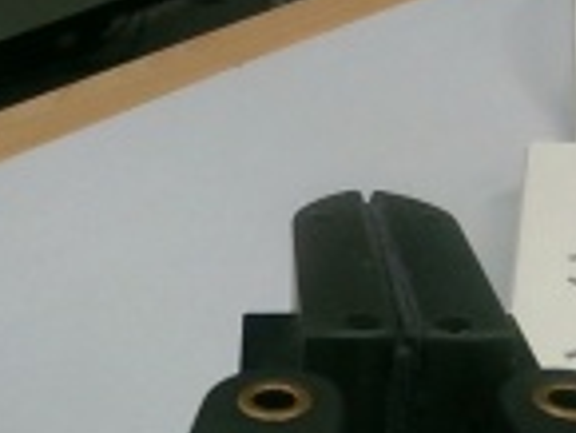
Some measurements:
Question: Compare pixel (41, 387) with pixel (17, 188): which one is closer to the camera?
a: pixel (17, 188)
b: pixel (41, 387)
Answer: b

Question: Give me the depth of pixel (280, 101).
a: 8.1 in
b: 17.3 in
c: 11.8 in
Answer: b

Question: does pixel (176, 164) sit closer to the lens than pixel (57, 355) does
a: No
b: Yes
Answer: a

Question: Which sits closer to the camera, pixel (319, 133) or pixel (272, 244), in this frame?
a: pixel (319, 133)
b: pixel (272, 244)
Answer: b

